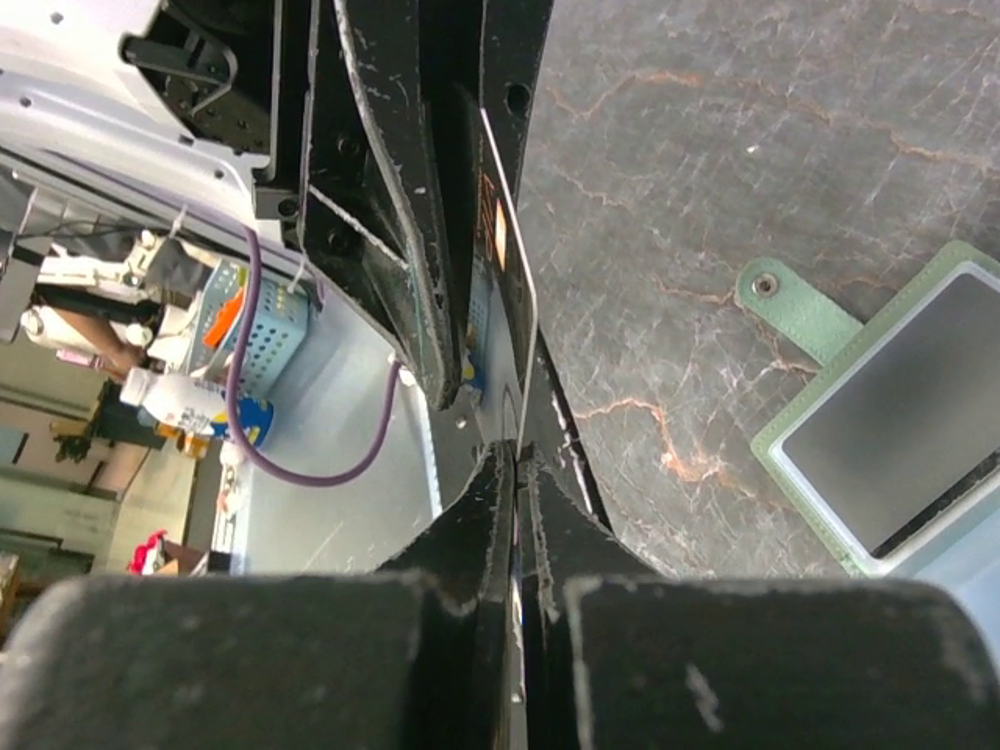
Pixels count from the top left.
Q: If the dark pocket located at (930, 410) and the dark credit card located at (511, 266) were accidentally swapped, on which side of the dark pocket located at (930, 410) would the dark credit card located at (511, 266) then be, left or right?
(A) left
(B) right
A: (B) right
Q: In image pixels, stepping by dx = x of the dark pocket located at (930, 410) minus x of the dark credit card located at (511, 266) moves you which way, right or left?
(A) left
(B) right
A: (B) right
